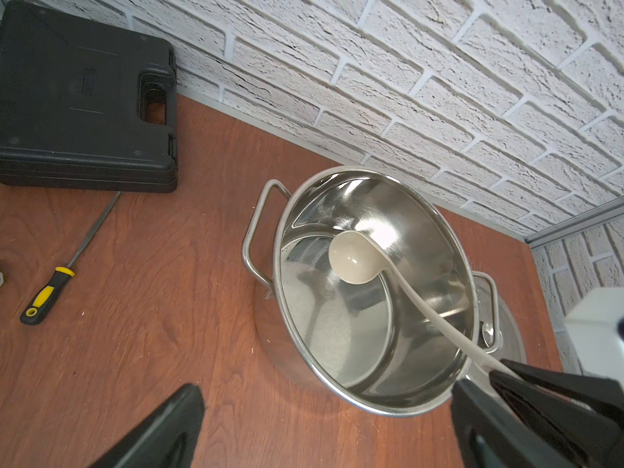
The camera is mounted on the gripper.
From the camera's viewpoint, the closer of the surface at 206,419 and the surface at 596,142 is the surface at 206,419.
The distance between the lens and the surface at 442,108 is 0.463 m.
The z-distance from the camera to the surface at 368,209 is 0.393 m.
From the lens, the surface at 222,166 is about 0.459 m away.
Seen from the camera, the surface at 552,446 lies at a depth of 0.147 m.
